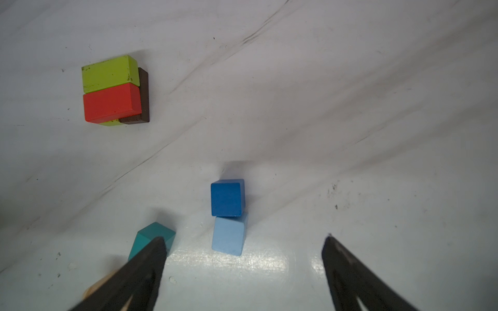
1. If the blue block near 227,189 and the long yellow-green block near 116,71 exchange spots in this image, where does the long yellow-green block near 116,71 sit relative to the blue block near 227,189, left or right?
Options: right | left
right
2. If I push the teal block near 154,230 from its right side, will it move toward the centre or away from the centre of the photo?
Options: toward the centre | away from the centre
away from the centre
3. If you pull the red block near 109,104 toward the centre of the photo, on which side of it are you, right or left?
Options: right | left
right
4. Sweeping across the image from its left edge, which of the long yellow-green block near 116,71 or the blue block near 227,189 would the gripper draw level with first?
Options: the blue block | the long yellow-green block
the long yellow-green block
